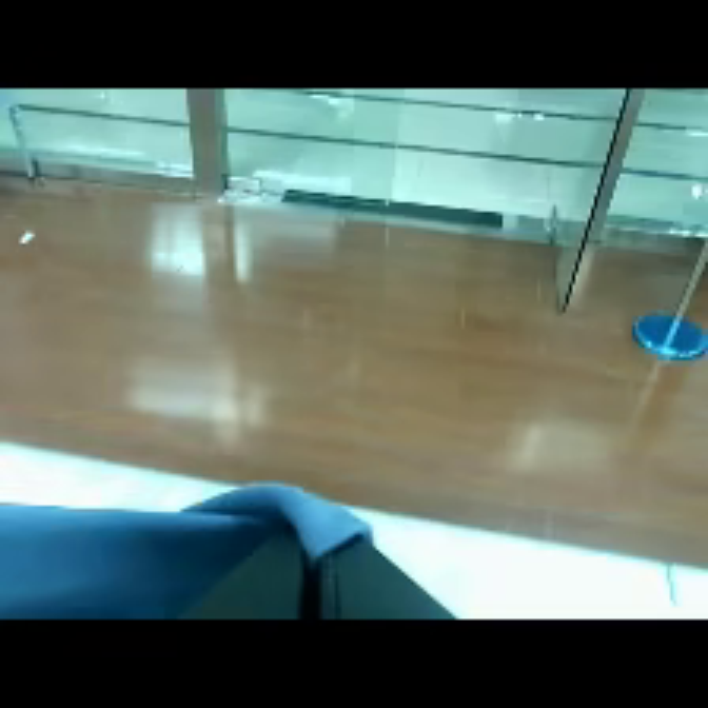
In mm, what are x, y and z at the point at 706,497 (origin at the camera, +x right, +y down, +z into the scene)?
(437, 115, 797)

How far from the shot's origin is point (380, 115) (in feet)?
4.036

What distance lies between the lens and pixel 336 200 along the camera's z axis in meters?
1.348

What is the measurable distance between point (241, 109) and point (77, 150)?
0.360 metres

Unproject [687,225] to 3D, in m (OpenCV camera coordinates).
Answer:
(0.636, -0.280, 1.218)

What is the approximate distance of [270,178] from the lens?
1.363 meters

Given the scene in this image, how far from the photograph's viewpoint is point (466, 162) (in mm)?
1256

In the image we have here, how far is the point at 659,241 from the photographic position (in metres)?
1.234

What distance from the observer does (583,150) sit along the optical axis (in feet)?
3.915

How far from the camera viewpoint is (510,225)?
4.221ft

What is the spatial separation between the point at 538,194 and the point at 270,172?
48.6 centimetres

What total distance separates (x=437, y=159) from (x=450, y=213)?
0.097 m

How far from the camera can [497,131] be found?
1201 mm

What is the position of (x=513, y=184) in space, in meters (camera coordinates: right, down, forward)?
(0.358, -0.362, 1.259)

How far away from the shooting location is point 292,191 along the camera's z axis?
4.486 feet
